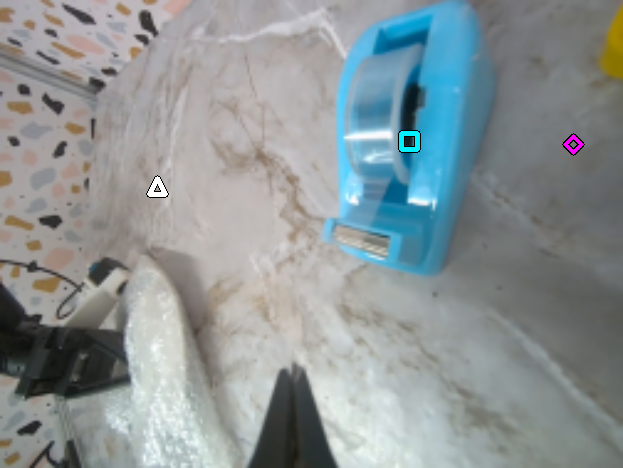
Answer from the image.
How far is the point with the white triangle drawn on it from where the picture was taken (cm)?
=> 34.2 centimeters.
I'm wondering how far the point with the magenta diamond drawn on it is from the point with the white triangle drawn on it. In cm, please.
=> 38.9 centimeters.
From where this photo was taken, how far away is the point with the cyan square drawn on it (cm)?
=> 10.7 centimeters.
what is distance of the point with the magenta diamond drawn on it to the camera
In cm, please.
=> 10.6 centimeters.
